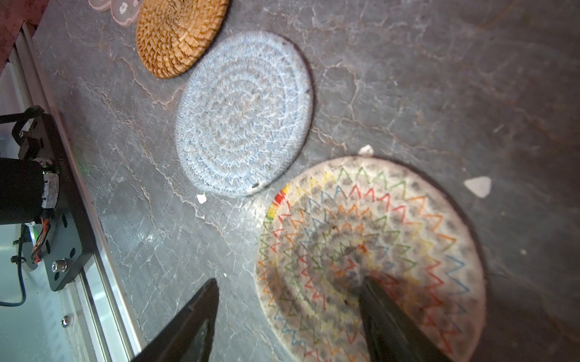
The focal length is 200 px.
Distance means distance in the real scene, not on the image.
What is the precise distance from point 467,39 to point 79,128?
1.141 ft

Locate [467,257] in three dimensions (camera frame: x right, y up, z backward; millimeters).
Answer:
(73, -31, -82)

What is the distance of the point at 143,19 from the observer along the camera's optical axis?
0.620 feet

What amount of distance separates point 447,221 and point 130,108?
25.5 cm

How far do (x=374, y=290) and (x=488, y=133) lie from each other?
0.264ft

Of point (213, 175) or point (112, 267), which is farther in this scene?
point (112, 267)

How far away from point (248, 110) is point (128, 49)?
173 millimetres

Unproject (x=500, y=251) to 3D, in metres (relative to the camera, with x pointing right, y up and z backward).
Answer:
(0.088, -0.029, -0.084)

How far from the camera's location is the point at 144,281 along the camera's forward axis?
16.7 cm

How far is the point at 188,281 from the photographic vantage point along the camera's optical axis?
14.8 cm

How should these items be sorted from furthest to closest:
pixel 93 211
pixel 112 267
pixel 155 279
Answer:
pixel 93 211 > pixel 112 267 > pixel 155 279

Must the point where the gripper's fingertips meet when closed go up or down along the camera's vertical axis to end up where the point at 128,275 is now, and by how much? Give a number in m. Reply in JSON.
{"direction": "down", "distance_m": 0.031}

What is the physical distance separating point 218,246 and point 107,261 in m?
0.13

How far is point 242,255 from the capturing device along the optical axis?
5.22 inches

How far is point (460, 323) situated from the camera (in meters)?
0.08

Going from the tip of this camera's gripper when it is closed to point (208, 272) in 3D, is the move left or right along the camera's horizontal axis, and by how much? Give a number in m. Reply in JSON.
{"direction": "left", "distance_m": 0.053}

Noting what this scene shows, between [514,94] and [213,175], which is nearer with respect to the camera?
[514,94]

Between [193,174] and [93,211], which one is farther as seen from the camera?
[93,211]

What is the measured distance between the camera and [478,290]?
8.0 centimetres

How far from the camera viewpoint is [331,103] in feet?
0.39

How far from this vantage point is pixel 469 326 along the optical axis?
0.264 feet

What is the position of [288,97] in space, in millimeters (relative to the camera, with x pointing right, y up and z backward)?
(1, 44, -122)

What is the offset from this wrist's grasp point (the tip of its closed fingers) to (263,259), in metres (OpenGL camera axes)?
(-0.012, 0.004, -0.025)

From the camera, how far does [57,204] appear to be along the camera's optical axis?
0.21 meters

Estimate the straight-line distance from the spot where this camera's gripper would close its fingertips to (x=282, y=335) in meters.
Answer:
0.04

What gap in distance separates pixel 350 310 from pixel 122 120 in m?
0.24

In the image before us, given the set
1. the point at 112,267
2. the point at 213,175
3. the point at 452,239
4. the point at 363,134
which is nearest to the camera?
the point at 452,239
